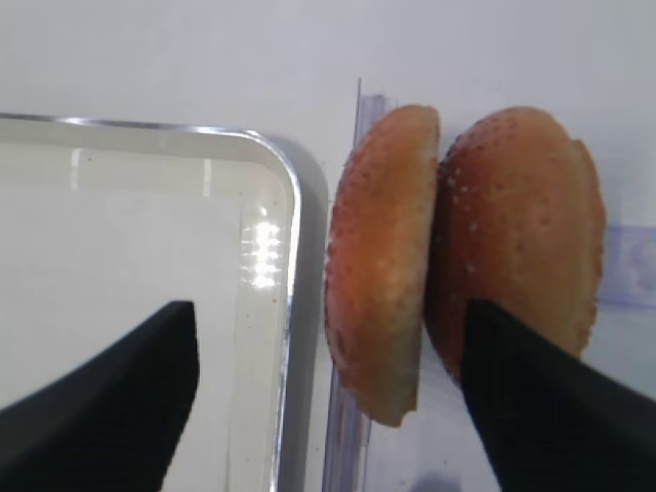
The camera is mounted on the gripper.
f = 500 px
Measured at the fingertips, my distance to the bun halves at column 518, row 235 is 52 millimeters.
